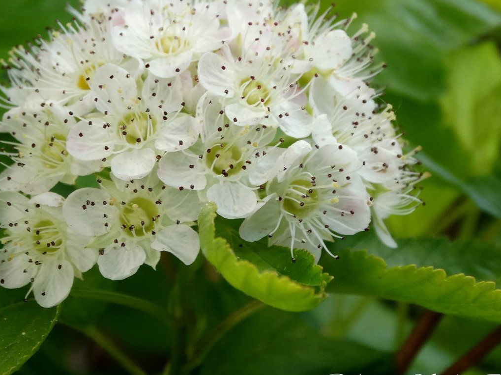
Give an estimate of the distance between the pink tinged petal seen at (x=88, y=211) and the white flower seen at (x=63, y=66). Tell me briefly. roughly 0.6 inches
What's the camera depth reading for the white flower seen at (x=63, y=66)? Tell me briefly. 3.8 inches.
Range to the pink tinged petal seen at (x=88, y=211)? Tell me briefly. I'd estimate 3.5 inches.
